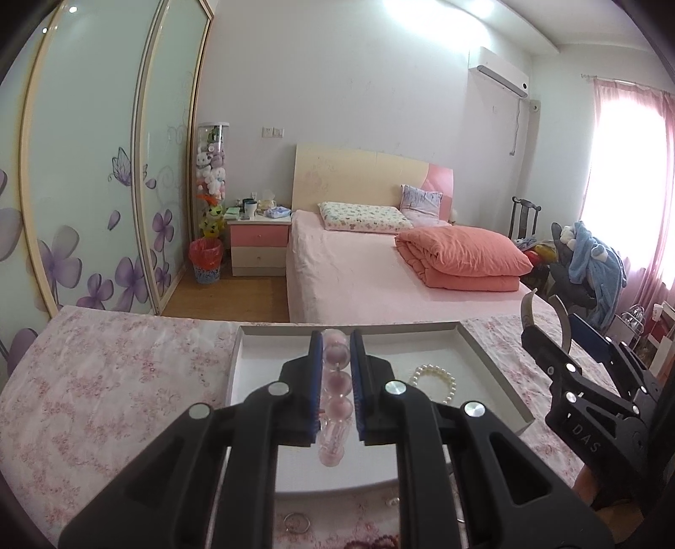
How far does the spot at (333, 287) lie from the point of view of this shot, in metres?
1.13m.
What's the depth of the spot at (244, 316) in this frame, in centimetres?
154cm.
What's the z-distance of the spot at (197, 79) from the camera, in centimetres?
141cm.
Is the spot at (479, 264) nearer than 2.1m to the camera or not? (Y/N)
Y.
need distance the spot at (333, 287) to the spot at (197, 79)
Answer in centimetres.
200cm.
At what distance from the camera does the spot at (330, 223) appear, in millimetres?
1750mm.
